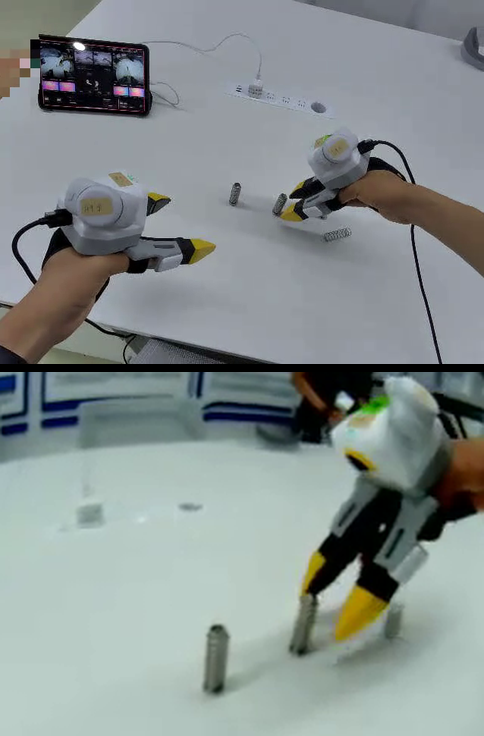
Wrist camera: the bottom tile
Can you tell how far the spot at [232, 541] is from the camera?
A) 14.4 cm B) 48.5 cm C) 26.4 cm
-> B)
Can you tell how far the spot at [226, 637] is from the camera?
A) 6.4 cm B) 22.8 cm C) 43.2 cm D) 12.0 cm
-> B)
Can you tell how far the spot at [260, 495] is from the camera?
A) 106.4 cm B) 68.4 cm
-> B)
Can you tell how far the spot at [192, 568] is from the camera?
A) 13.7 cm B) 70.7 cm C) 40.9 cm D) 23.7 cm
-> C)
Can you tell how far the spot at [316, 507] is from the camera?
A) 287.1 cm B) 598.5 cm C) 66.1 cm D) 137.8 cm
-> C)
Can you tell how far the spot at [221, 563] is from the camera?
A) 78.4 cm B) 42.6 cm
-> B)
